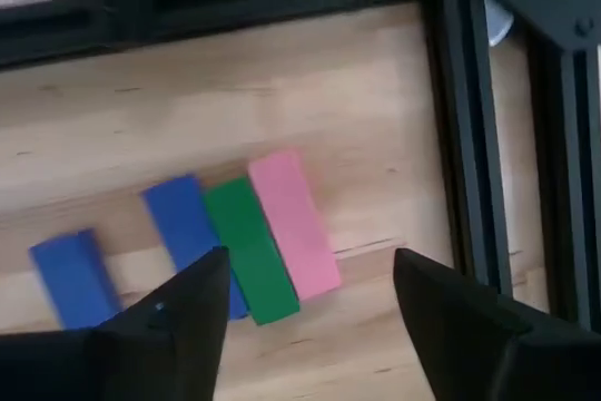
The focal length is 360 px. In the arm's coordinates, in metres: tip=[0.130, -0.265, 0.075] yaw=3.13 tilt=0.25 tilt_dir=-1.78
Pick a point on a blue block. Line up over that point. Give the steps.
Blue block: at (67, 256)
Spot straight below the gripper: (302, 218)
Gap right in the picture ≈ -0.116 m
Gap up in the picture ≈ -0.016 m
Picture right, in the arm's axes = (cos(yaw), sin(yaw)) = (cos(3.13), sin(3.13)) = (-1.000, 0.012)
Picture up, in the arm's axes = (-sin(yaw), cos(yaw)) = (-0.012, -1.000)
Move = gap right * picture right + gap up * picture up = -0.116 * (-1.000, 0.012) + (-0.016) * (-0.012, -1.000) = (0.116, 0.015) m
New position = tip + move = (0.130, -0.265) + (0.116, 0.015) = (0.246, -0.250) m
Length of the move = sqrt(0.116^2 + 0.015^2) = 0.117 m
Lined up before moving (within 0.02 m)? 0.117 >= 0.02, so no
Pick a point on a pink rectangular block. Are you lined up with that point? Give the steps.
Pink rectangular block: at (277, 177)
Spot straight below the gripper: (302, 218)
Gap right in the picture ≈ -0.013 m
Gap up in the picture ≈ 0.022 m
Picture right, in the arm's axes = (cos(yaw), sin(yaw)) = (cos(3.13), sin(3.13)) = (-1.000, 0.012)
Picture up, in the arm's axes = (-sin(yaw), cos(yaw)) = (-0.012, -1.000)
Move = gap right * picture right + gap up * picture up = -0.013 * (-1.000, 0.012) + 0.022 * (-0.012, -1.000) = (0.013, -0.022) m
New position = tip + move = (0.130, -0.265) + (0.013, -0.022) = (0.143, -0.287) m
Length of the move = sqrt(0.013^2 + (-0.022)^2) = 0.026 m
Lined up (within 0.02 m)? 0.026 >= 0.02, so no
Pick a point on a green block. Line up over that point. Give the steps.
Green block: at (230, 199)
Spot straight below the gripper: (302, 218)
Gap right in the picture ≈ -0.036 m
Gap up in the picture ≈ 0.011 m
Picture right, in the arm's axes = (cos(yaw), sin(yaw)) = (cos(3.13), sin(3.13)) = (-1.000, 0.012)
Picture up, in the arm's axes = (-sin(yaw), cos(yaw)) = (-0.012, -1.000)
Move = gap right * picture right + gap up * picture up = -0.036 * (-1.000, 0.012) + 0.011 * (-0.012, -1.000) = (0.036, -0.011) m
New position = tip + move = (0.130, -0.265) + (0.036, -0.011) = (0.166, -0.276) m
Length of the move = sqrt(0.036^2 + (-0.011)^2) = 0.038 m
Lined up before moving (within 0.02 m)? 0.038 >= 0.02, so no
